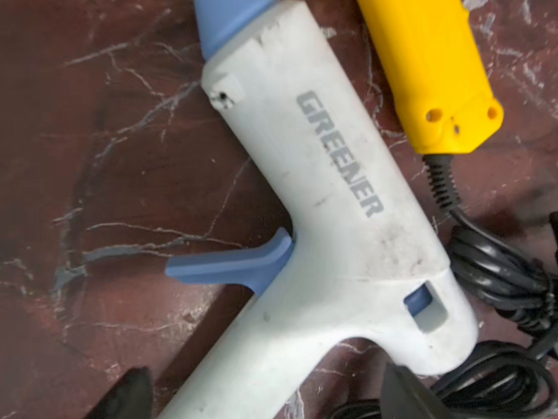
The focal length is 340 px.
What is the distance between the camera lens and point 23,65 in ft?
0.379

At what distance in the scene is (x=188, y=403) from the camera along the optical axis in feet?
0.445

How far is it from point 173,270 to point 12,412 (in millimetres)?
93

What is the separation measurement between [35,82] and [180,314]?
0.334ft

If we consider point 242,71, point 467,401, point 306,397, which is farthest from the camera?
point 306,397

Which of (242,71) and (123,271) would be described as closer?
(242,71)

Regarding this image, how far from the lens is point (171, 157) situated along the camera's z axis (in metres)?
0.134

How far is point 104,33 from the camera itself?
120 mm

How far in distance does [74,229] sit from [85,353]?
0.164ft

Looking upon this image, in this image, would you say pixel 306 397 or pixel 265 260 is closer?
pixel 265 260

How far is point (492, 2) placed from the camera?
0.153 m

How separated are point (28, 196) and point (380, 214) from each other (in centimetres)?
12.9

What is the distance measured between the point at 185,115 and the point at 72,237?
0.063 metres

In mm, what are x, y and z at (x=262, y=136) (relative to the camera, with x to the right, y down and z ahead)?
(-5, -22, 108)

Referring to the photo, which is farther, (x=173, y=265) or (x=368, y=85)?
(x=368, y=85)

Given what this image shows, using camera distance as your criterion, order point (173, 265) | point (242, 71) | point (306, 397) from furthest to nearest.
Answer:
point (306, 397) → point (173, 265) → point (242, 71)

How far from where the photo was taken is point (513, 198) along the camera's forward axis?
17.7 centimetres

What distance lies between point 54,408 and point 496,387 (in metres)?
0.183

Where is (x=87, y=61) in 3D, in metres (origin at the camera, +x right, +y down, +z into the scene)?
(-0.071, -0.051, 0.120)

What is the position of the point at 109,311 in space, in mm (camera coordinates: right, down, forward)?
(-70, 39, 141)

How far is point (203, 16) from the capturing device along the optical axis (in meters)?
0.103

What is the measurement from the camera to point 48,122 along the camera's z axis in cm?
12.1

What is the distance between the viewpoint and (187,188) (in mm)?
138
